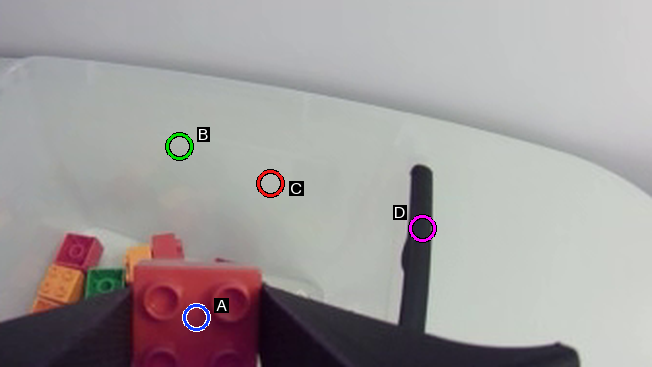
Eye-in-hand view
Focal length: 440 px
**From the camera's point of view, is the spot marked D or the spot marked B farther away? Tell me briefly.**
Looks like the spot marked B.

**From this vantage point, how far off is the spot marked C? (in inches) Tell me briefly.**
Roughly 11.5 inches.

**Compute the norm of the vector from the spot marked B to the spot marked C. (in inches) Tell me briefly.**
2.6 inches or so.

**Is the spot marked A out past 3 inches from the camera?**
Yes

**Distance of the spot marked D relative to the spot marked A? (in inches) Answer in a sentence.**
It's about 5.1 inches.

